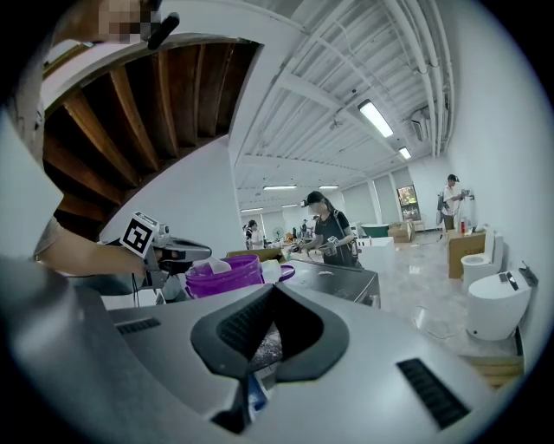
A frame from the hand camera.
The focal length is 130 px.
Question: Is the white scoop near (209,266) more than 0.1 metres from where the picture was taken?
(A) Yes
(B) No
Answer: (A)

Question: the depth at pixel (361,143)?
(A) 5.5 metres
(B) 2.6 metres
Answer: (B)

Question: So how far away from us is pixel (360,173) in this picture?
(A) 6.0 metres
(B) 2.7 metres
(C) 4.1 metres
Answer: (C)

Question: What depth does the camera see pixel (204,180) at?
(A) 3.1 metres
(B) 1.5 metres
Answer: (B)

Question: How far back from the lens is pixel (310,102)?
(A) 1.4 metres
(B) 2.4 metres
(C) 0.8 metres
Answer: (A)

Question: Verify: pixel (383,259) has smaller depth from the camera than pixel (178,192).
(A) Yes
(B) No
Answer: (B)

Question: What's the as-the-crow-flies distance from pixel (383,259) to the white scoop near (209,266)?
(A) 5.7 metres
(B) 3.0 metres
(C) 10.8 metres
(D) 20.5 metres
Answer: (B)

